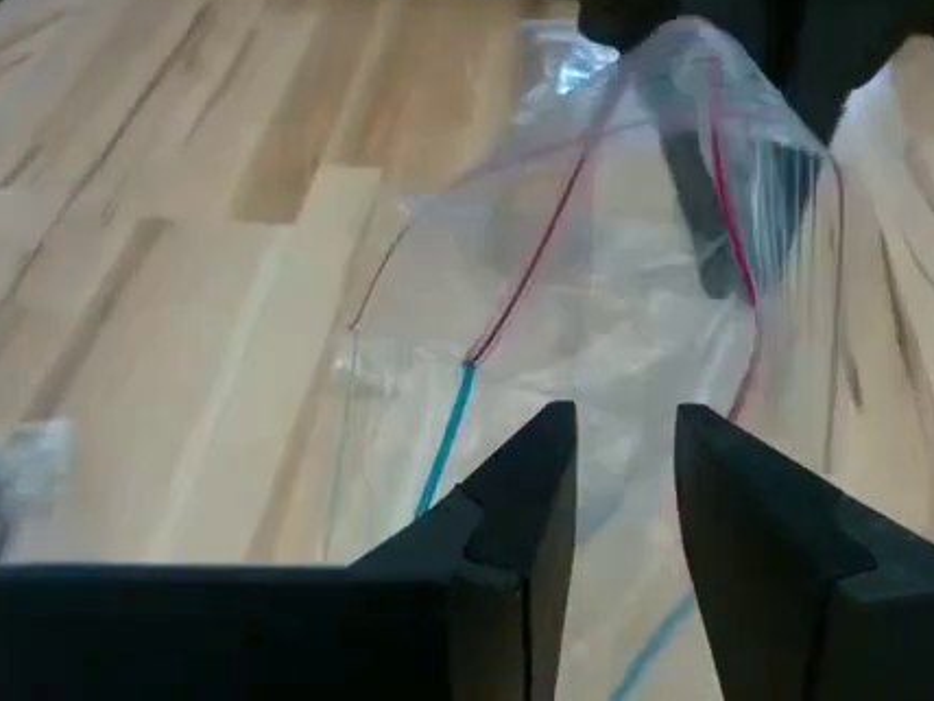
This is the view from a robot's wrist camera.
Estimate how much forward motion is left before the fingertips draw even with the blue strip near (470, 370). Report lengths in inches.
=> Roughly 8.8in ahead of the tips.
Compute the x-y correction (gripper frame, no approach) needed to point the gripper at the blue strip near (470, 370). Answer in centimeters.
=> Move 5.6cm to the left and 9.0cm down.
